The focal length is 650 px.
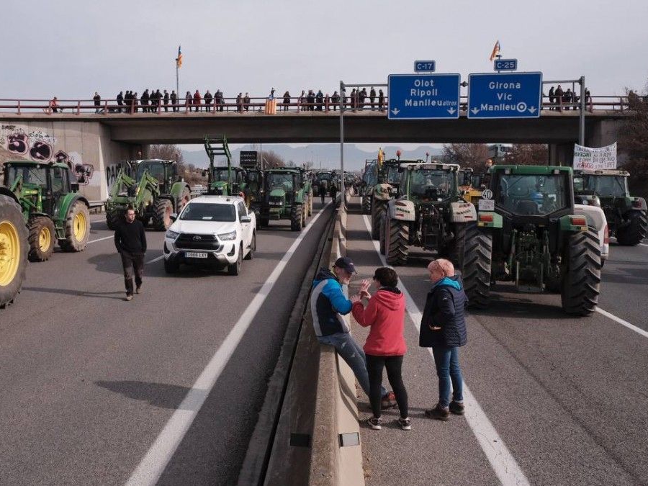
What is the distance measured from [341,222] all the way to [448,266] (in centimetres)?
1495

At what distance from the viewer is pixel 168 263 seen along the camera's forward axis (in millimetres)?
13986

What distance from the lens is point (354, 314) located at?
230 inches

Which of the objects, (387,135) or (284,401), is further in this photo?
(387,135)

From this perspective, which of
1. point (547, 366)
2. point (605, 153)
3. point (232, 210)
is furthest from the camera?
point (605, 153)

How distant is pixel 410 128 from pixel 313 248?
73.2ft

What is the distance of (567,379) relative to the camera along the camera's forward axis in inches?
288

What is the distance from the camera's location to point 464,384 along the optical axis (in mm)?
7114

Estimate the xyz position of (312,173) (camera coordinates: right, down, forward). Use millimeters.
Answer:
(-1050, -6375, 60119)

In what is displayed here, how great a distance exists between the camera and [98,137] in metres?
40.1

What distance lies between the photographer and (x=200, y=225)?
46.6ft

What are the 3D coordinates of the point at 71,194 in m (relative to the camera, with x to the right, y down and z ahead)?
(-7.13, -1.38, 18.07)

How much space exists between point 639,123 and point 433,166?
84.4 feet

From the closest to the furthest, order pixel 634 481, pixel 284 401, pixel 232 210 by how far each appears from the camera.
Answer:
1. pixel 634 481
2. pixel 284 401
3. pixel 232 210

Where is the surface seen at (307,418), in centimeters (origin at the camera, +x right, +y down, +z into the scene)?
(-12, 125, 462)

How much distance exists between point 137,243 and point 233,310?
2.25m

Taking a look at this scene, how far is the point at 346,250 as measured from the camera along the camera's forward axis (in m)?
19.1

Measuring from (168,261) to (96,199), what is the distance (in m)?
29.1

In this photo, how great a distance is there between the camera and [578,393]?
22.4 feet

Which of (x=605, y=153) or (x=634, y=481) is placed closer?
(x=634, y=481)

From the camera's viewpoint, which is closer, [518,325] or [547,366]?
[547,366]

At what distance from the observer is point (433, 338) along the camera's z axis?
615 cm

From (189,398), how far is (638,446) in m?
3.95
